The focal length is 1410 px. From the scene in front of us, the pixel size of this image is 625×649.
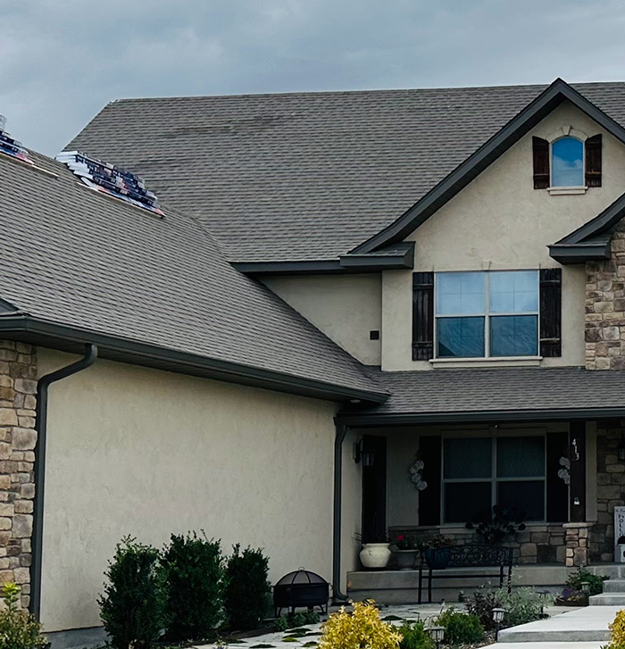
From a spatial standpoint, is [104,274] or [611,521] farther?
[611,521]

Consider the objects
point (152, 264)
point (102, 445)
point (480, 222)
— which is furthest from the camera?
point (480, 222)

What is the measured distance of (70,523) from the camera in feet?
48.4

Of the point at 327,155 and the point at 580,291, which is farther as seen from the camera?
the point at 327,155

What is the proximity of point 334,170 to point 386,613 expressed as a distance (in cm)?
949

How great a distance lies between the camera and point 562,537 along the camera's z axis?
2133 cm

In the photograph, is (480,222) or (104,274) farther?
(480,222)

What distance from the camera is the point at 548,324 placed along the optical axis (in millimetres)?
21812

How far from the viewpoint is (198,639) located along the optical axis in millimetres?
15891

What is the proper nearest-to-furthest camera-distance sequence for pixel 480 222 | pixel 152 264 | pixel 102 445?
pixel 102 445 → pixel 152 264 → pixel 480 222

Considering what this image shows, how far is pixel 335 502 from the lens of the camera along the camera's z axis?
21.0 m

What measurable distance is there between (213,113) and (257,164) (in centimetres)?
255

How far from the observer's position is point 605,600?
1809 centimetres

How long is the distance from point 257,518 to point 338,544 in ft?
8.33

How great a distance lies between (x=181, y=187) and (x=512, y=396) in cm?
813

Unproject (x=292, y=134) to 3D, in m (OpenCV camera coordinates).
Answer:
(-0.38, -3.61, 26.83)

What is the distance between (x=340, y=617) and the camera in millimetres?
10859

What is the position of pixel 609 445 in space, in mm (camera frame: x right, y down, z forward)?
(4498, 1826, 21422)

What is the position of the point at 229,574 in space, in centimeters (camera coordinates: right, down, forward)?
(-103, 307, 1739)

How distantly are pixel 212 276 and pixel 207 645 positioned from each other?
713cm

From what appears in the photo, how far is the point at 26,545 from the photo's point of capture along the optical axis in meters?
14.0

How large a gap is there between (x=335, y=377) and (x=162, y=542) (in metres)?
4.66

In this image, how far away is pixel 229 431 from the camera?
59.6 feet
